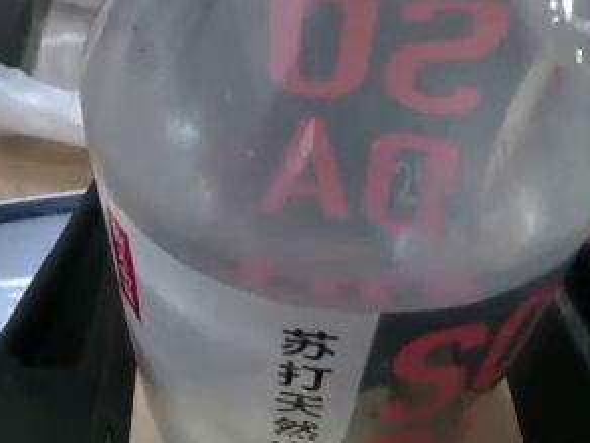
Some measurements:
Query: From the camera's point of view, is the surface at (306, 172) more than 4 centimetres away?
Result: Yes
Query: What depth does the camera see the surface at (380, 365) at (centimetres)? Reply in plain English.
Result: Roughly 7.6 centimetres from the viewpoint.
Query: need distance the surface at (392, 280) to the surface at (249, 94)
(in centimetres) Reply in plain English.
Result: roughly 2.3 centimetres
Query: I'd like the distance from the camera to the surface at (392, 280). (in centimetres) Reply in plain English.
Result: 6.8 centimetres.
Query: Is the separation between the surface at (182, 259) and the camera under 10 centimetres?
Result: Yes
Query: Can you tell how far the surface at (277, 104) is from the camera (centimetres)? Reply in plain English.
Result: I'd say 6.2 centimetres.
Query: What depth would a depth sensor at the camera report for the surface at (504, 257) (centimetres)? Reply in plain English.
Result: 6.8 centimetres from the camera.
Query: Please report the distance between the lens and the surface at (249, 94). (in centimetres) Reply in plain English.
Result: Around 6.3 centimetres.
